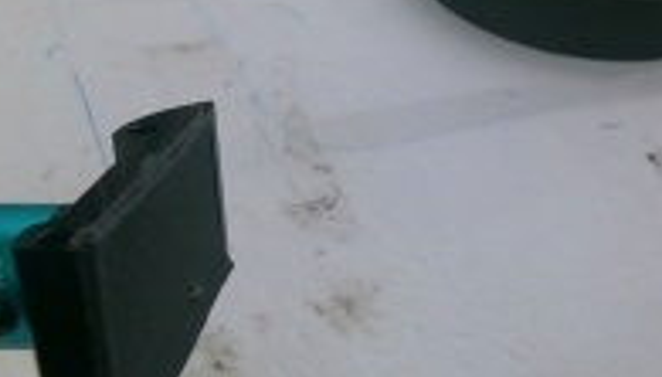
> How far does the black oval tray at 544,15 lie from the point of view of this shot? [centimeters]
28.6 cm
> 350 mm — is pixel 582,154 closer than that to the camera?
yep
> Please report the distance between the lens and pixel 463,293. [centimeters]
20.0 cm
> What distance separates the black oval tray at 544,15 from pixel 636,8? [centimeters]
3.6 cm
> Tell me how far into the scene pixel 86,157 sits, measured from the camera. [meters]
0.236 m
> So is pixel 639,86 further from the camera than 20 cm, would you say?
yep
